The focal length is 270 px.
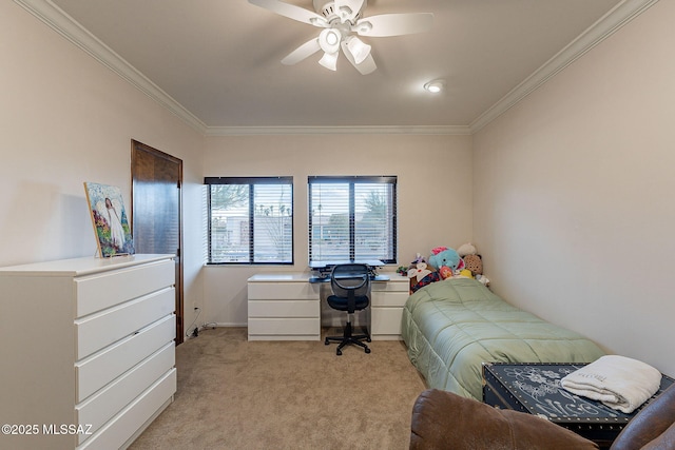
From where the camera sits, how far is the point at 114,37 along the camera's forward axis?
1.91 m

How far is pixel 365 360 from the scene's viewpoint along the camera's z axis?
9.41ft

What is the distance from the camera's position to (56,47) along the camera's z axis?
1741 mm

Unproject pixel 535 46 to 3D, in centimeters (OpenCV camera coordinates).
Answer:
(146, -131, 202)

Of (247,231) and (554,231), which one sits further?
(247,231)

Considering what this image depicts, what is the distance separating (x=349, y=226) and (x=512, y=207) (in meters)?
1.95

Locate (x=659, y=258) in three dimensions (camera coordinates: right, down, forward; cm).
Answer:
(179, 19, 152)

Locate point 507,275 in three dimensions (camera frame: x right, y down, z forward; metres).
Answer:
(1.85, 0.55, 2.98)

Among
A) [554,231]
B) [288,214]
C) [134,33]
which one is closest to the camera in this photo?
[134,33]

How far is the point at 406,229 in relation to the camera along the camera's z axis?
12.5 feet

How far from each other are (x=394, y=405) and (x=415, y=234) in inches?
86.1

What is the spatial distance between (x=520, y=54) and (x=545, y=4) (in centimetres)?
53

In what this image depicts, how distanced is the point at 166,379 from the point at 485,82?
146 inches

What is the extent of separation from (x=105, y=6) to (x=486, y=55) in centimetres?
259

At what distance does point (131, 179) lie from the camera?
2434mm

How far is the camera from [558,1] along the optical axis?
1593mm

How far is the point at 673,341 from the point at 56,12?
3.98 metres

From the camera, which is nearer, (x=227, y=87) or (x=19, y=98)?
(x=19, y=98)

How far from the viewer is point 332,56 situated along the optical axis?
5.83 feet

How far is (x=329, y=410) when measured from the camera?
82.7 inches

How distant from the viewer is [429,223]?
3818 mm

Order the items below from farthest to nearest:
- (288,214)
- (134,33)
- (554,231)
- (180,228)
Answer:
(288,214) → (180,228) → (554,231) → (134,33)

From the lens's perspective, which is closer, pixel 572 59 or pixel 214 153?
pixel 572 59
